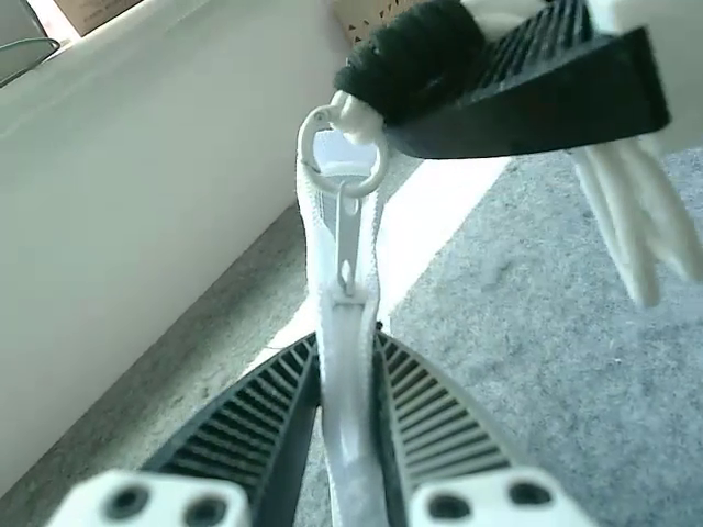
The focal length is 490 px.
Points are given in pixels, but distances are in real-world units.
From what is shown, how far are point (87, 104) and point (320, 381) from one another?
17.10 inches

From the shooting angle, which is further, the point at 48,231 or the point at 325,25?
the point at 325,25

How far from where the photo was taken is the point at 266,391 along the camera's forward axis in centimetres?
10.8

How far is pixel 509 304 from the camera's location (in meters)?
0.344

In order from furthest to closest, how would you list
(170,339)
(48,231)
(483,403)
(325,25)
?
1. (325,25)
2. (170,339)
3. (48,231)
4. (483,403)

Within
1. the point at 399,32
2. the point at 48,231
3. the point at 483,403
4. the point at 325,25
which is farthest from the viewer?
the point at 325,25

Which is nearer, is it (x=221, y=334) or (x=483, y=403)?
(x=483, y=403)

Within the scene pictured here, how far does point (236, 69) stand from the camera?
1.779 ft

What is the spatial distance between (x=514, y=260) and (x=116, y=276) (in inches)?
14.87

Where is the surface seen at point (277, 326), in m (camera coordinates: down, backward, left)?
(0.058, -0.450, 0.067)

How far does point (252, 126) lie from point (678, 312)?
17.81 inches

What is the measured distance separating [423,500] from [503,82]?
82 millimetres

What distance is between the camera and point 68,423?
1.600ft

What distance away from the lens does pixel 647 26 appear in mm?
80

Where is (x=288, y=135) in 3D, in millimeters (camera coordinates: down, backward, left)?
(-155, -603, 76)

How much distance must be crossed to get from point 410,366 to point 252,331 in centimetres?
36.8

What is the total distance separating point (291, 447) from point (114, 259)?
453 mm

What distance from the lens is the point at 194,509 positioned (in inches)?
2.87

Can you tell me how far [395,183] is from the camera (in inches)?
21.11

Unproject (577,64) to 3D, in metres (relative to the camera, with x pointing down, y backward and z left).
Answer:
(-0.035, -0.088, -0.040)

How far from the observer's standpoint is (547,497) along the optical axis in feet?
0.241

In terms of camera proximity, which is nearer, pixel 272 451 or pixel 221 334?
pixel 272 451

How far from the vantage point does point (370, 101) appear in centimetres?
13.7
